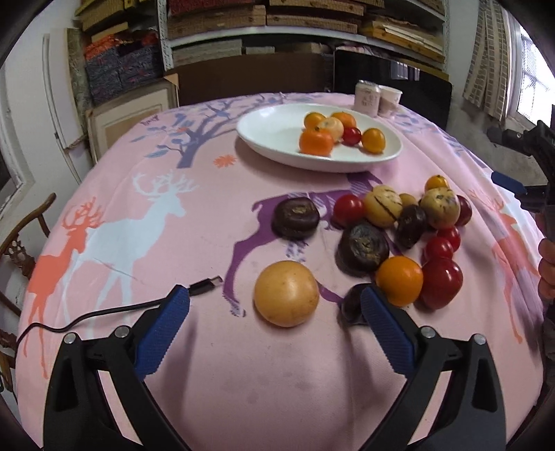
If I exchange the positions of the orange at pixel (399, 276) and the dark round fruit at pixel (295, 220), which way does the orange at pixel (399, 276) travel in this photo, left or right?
Left.
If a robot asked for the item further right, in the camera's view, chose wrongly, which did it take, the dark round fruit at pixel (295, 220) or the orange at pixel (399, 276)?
The dark round fruit.
